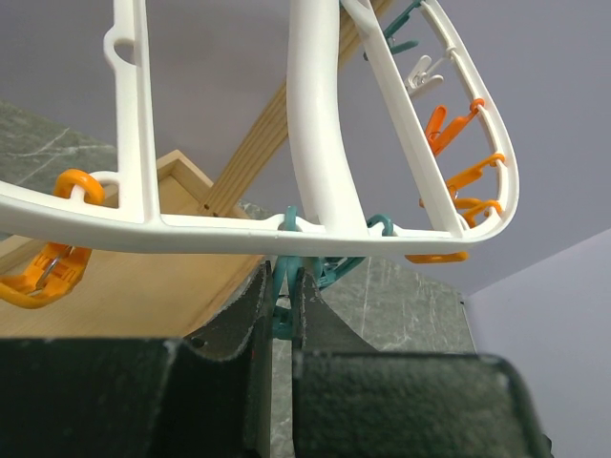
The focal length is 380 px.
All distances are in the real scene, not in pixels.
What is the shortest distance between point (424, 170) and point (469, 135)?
0.489 meters

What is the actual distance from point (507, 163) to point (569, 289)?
79.7 centimetres

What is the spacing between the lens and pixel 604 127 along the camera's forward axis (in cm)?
62.6

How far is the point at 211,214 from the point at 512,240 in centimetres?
69.4

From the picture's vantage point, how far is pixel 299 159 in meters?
0.164

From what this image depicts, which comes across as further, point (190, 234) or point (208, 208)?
point (208, 208)

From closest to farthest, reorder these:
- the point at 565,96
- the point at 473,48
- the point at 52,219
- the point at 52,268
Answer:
the point at 52,219 → the point at 52,268 → the point at 473,48 → the point at 565,96

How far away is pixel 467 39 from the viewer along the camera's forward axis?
0.512 m

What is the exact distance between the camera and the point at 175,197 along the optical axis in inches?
25.58

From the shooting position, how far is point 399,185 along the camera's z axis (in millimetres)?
735

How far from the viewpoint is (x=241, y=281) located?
0.583 metres

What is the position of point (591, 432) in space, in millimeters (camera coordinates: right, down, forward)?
(570, 400, 735)

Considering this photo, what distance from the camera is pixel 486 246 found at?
89.5 centimetres

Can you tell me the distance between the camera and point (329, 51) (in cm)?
17.2

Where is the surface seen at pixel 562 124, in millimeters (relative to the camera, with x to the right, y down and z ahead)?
(436, -180, 623)

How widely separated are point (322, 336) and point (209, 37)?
0.533 m

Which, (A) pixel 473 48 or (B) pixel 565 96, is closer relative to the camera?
(A) pixel 473 48
